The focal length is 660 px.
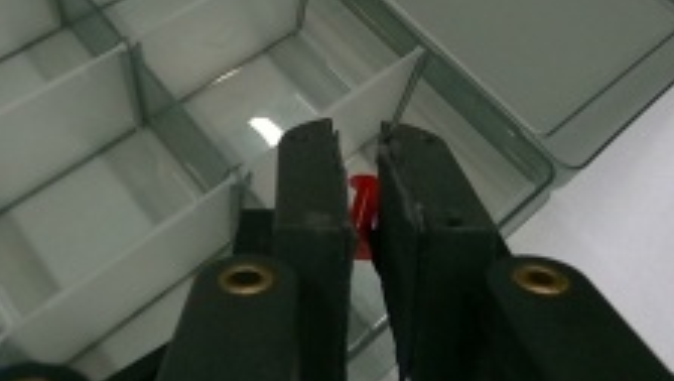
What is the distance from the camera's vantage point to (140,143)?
0.650 ft

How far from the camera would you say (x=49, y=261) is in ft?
0.59

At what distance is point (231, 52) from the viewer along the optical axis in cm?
20.6

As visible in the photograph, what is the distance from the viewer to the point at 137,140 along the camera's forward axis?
0.650 feet

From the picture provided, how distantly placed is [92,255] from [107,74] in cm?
5.1

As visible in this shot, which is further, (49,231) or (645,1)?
(645,1)

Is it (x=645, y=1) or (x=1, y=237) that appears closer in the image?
(x=1, y=237)

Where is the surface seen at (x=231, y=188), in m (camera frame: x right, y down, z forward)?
(-0.025, -0.001, 0.156)

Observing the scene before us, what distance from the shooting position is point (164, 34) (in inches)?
6.86

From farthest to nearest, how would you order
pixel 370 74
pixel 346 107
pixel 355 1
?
pixel 370 74 → pixel 355 1 → pixel 346 107

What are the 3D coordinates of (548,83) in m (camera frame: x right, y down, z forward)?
(0.073, -0.037, 0.229)

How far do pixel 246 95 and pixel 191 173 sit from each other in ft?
0.11

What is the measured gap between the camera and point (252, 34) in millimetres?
206

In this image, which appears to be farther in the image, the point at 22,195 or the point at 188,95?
the point at 188,95

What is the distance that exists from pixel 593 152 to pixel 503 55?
0.149ft

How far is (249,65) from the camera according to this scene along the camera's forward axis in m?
0.22

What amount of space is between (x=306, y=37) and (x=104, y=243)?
96 mm

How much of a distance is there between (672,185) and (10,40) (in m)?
0.22

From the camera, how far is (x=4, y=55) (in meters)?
0.20

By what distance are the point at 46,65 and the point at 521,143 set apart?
0.15 metres

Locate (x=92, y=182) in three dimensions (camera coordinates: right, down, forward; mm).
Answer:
(-73, -2, 191)

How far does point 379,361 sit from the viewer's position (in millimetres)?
149

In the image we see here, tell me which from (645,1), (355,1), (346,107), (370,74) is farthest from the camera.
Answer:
(645,1)
